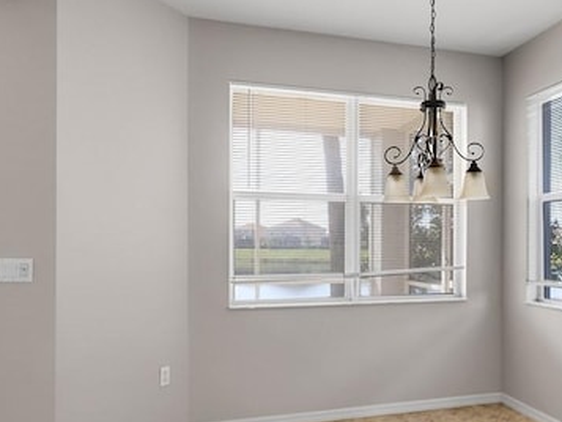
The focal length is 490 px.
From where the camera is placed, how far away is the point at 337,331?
3495 mm

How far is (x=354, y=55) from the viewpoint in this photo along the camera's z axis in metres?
3.66

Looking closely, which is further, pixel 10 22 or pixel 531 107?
pixel 531 107

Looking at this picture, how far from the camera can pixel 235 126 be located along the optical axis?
356 centimetres

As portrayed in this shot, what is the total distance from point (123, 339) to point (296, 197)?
1467 mm

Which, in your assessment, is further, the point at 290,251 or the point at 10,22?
the point at 290,251

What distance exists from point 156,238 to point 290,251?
917 millimetres

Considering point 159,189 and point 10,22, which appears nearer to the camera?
point 10,22

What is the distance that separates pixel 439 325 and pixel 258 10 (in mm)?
2563

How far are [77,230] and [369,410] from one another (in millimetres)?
2298

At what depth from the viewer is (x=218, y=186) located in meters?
3.44

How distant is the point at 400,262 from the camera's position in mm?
3675

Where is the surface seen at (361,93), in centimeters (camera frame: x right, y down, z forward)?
(60, -85, 365)

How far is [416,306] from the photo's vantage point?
3.60m

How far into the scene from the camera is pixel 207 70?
3.48 meters

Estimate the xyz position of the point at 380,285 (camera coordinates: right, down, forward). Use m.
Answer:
(0.76, 0.57, 3.64)

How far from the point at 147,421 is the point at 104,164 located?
154cm

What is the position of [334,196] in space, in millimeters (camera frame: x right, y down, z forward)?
(405, -104, 3614)

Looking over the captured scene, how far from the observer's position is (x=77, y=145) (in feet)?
9.09

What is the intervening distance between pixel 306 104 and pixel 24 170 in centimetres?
186

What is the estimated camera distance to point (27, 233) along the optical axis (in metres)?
2.61
